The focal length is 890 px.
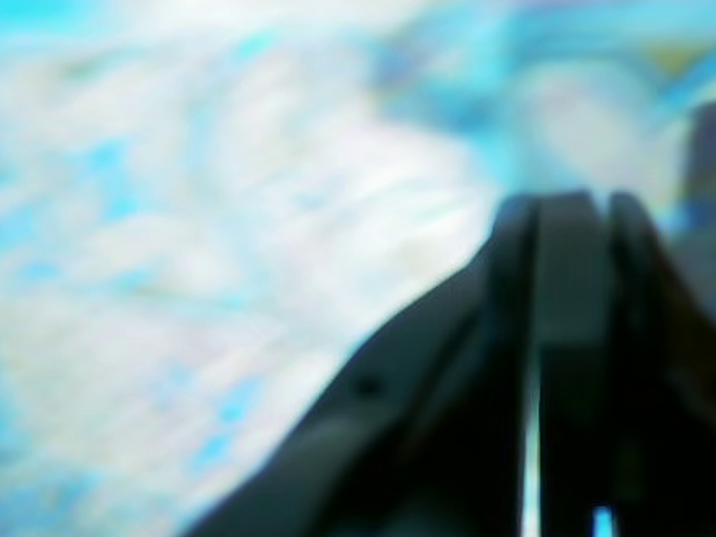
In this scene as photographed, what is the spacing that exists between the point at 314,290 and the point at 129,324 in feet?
0.291

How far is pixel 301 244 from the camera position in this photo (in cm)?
24.6

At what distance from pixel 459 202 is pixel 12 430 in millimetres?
271

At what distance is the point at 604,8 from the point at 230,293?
151 mm

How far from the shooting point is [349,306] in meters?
0.246

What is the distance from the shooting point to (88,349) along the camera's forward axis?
338 millimetres

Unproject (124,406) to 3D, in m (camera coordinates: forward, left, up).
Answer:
(0.343, 0.080, -0.050)

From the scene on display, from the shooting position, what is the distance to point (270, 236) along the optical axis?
0.252m

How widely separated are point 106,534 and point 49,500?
3.2 centimetres

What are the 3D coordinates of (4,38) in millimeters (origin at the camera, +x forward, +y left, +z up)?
(280, 95, 64)

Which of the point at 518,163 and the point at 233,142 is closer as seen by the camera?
the point at 518,163

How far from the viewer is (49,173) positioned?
299mm

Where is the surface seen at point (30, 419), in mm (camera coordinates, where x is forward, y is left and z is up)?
(392, 127, -61)

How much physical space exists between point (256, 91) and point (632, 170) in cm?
9.9

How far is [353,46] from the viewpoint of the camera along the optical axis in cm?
20.4

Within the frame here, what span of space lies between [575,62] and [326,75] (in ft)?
0.213

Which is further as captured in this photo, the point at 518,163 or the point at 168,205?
the point at 168,205

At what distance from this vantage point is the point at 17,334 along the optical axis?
1.190 ft

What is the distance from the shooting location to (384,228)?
225mm

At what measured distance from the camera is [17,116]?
29.4cm
